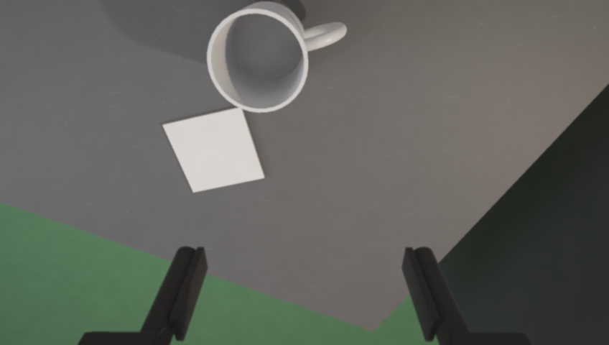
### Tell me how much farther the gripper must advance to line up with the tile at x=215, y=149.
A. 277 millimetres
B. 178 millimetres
A

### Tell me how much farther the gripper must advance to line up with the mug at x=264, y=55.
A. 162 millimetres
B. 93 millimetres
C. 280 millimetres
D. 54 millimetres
C

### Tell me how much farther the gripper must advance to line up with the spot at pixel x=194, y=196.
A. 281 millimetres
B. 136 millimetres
A

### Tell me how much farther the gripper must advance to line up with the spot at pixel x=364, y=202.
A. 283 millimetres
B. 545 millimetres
A

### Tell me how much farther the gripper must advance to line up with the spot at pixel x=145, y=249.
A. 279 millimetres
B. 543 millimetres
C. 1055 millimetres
A

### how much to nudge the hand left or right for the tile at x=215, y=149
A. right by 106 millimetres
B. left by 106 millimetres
B

